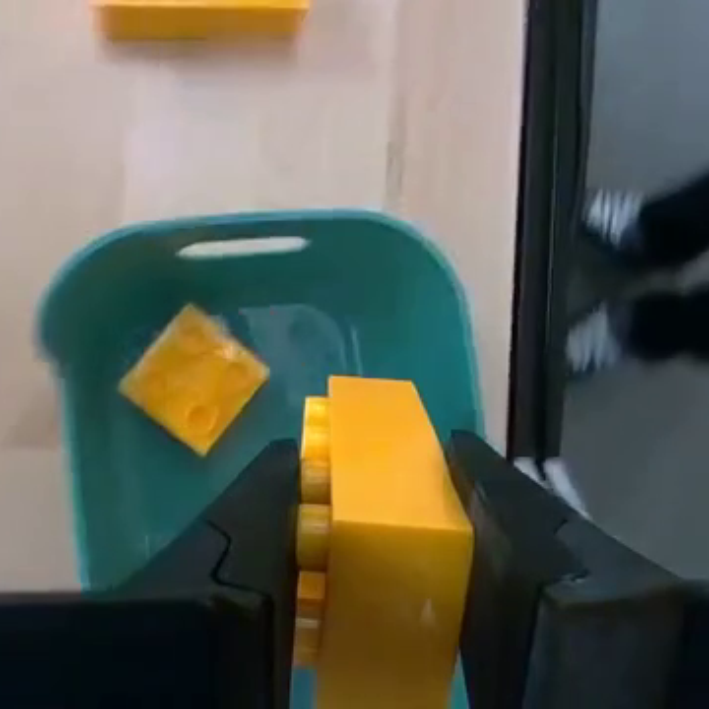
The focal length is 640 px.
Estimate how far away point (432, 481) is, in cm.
9.1
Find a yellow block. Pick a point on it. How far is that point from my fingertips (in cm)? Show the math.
Where the fingertips would meet: pixel (364, 472), depth ≈ 11.0 cm
Yellow block: pixel (400, 544), depth ≈ 7.7 cm
Forward = object depth − fingertip depth = 7.7 − 11.0 = -3.3 cm
Right of the fingertips ≈ 0.1 cm
Down from the fingertips ≈ 0.3 cm
Distance = √(forward² + right² + down²) = √((-3.3)² + 0.1² + 0.3²) = 3.3 cm
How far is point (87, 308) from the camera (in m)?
0.161
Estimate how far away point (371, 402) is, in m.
0.117
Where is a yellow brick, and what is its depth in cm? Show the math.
Location: (193, 381)
Edge pixels: (159, 423), (229, 335)
Apparent size = √((229 − 159)² + (423 − 335)²) = 112 px
True size ≈ 3.2 cm
Distance = focal length × true size / apparent size = 640 × 3.2 / 112 = 18.3 cm
